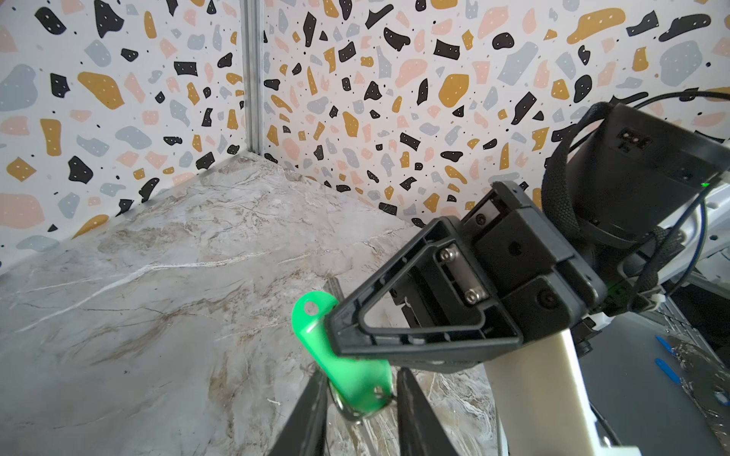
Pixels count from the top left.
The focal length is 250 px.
Operator: In the image from the wrist camera, what shift lines the gripper up on the green tag? In cm, please.
Robot: 0.1 cm to the right, then 0.2 cm up
